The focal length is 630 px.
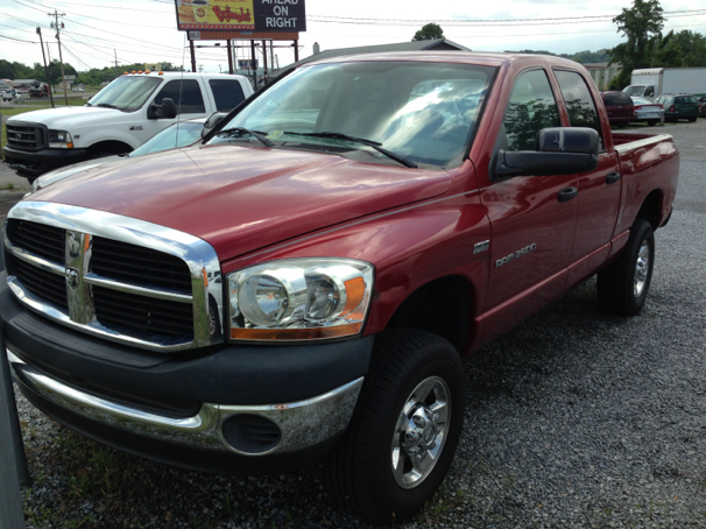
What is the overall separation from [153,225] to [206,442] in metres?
0.71

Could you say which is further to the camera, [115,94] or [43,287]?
[115,94]

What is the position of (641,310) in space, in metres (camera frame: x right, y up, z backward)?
(2.33, -0.37, -5.11)

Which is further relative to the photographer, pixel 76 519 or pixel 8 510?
pixel 76 519

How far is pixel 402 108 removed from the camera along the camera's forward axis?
10.1 feet

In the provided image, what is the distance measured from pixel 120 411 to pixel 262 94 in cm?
233

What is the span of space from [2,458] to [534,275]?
247cm

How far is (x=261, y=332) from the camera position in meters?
1.97

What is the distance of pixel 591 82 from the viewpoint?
4149 millimetres

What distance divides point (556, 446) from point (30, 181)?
31.6ft

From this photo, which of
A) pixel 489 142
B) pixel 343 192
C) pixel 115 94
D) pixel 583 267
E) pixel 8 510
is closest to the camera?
pixel 8 510

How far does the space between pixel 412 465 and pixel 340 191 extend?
3.64 ft

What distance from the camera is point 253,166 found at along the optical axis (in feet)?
8.78

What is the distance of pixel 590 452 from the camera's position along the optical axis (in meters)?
3.05

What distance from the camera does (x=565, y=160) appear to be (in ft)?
9.28

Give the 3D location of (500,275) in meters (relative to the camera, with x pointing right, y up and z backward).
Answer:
(0.68, -0.05, -2.91)

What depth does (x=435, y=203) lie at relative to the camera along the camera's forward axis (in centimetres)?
255

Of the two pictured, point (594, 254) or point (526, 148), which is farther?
point (594, 254)

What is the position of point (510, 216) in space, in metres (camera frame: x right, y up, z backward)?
(0.73, 0.22, -2.91)

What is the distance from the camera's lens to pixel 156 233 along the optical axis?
198 cm

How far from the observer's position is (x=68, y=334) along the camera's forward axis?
7.27ft

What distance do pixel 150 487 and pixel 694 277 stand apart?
5330 millimetres

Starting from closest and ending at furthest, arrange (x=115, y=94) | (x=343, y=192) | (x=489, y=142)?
1. (x=343, y=192)
2. (x=489, y=142)
3. (x=115, y=94)
